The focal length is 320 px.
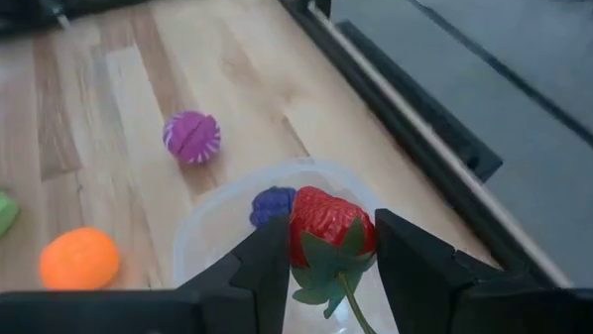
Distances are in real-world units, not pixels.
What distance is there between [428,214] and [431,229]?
0.61 inches

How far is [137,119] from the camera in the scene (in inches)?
14.89

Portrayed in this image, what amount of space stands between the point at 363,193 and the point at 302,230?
191 mm

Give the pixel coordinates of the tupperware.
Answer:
(206, 229)

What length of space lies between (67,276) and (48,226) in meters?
0.10

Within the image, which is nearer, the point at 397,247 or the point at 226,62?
the point at 397,247

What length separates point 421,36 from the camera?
1894 mm

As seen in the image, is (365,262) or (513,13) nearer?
(365,262)

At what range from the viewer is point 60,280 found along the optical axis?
23.6 centimetres

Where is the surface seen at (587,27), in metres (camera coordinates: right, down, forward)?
(1.794, -0.863, 1.945)

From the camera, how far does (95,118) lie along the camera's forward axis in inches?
14.92

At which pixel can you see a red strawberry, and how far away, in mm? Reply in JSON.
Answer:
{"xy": [326, 227], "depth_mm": 99}

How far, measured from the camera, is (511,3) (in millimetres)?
2099

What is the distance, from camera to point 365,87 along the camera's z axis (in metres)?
0.39

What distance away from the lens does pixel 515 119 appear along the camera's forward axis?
1518mm

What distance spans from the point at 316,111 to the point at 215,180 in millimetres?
144

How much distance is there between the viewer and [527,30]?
1.93m

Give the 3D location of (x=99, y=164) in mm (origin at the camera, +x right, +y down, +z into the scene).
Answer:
(-209, -3, 344)
